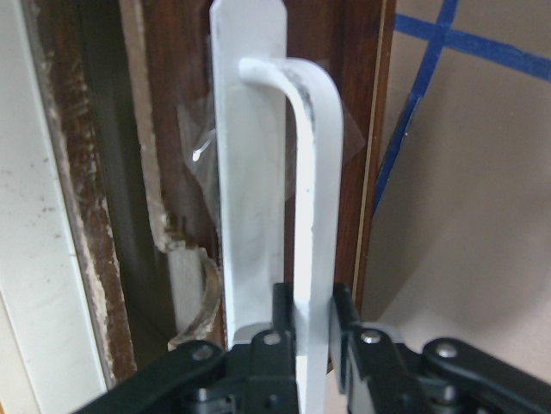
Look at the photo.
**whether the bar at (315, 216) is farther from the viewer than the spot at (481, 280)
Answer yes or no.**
No

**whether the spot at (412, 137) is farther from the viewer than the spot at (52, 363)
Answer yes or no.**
Yes

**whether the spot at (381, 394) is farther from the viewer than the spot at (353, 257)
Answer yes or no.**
No

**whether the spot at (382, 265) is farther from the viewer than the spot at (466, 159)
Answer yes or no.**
Yes

